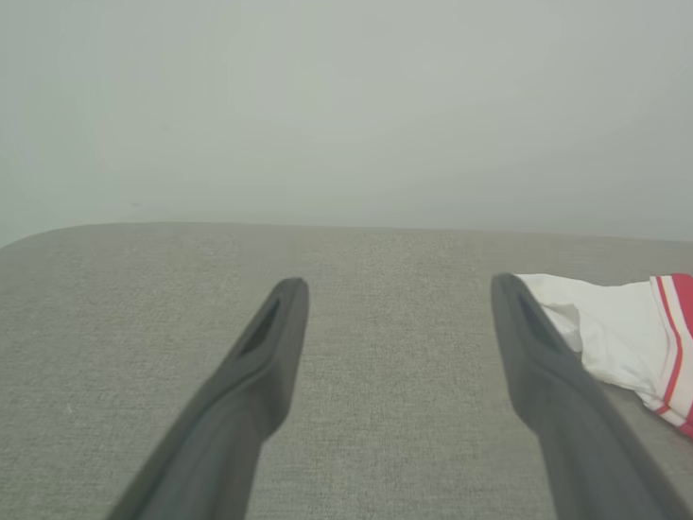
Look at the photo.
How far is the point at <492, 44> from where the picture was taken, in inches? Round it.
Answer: Its depth is about 21 in.
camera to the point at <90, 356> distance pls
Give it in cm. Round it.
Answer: 32 cm, roughly.
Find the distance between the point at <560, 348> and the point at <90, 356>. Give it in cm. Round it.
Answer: Estimated: 32 cm.
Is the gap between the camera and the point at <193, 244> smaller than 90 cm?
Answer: yes
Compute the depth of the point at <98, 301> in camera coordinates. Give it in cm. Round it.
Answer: The point at <98, 301> sits about 37 cm away.
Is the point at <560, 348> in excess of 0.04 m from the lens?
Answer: yes
